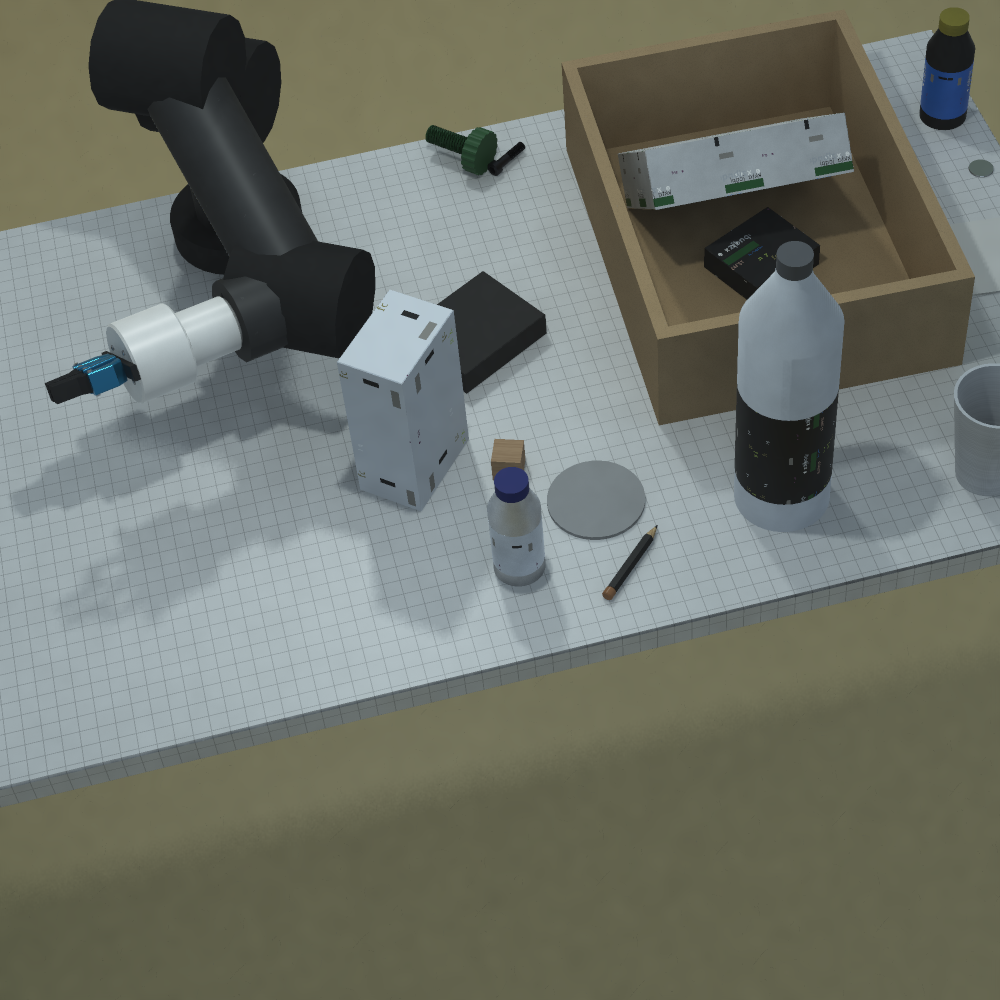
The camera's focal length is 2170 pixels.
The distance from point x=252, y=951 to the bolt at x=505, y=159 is 1.01 metres.
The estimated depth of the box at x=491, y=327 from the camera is 2.12 metres.
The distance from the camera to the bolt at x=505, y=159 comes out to 2.29 metres.
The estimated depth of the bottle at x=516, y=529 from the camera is 1.89 metres.
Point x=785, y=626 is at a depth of 2.87 metres.
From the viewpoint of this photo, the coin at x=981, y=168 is 2.25 metres away.
